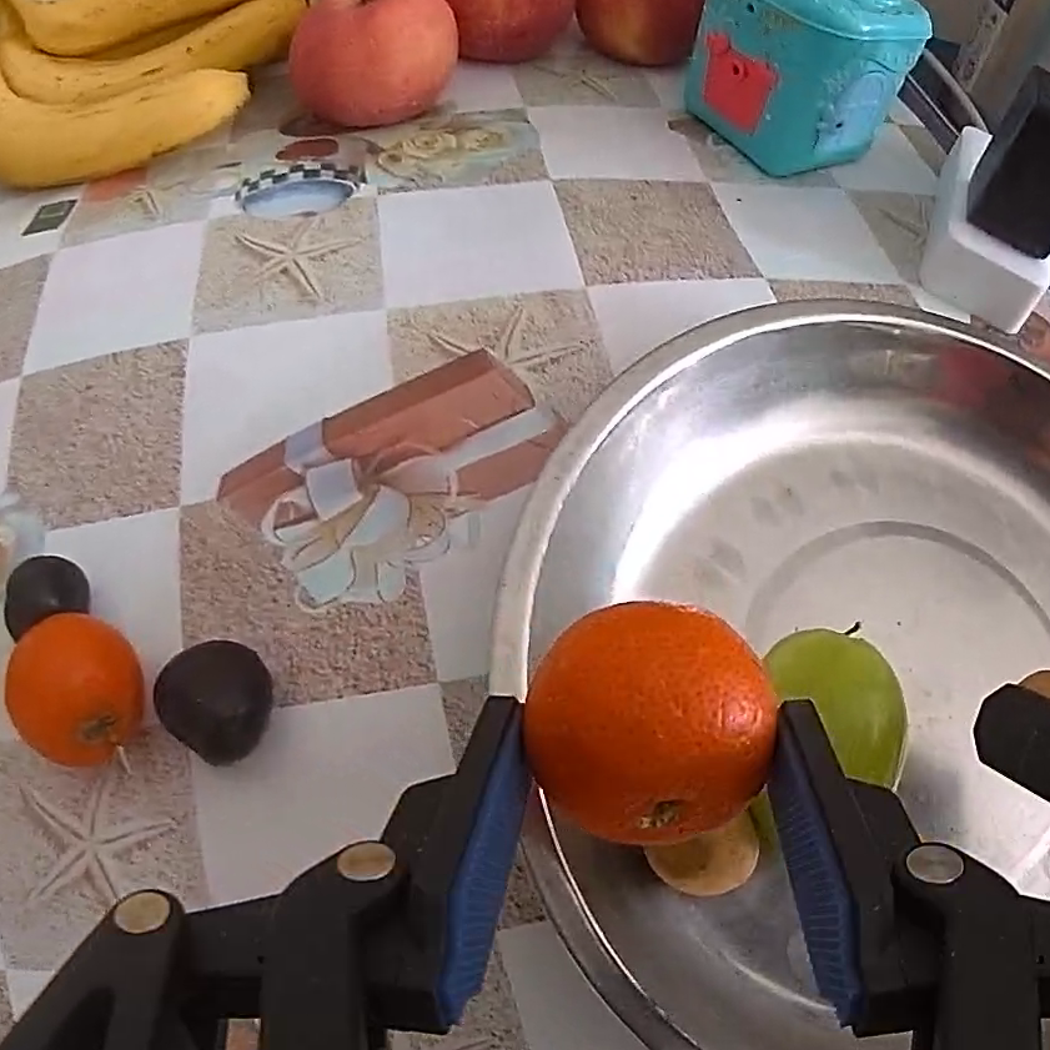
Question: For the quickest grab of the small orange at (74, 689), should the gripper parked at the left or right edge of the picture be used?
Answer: Left.

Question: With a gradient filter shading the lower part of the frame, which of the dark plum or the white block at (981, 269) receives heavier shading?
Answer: The dark plum.

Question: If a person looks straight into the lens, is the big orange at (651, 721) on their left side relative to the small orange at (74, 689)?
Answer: Yes.

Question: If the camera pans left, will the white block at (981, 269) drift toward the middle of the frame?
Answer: No.

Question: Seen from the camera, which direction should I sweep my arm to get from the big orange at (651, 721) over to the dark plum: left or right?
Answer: Left.

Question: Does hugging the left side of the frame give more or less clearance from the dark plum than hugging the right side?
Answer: Less.

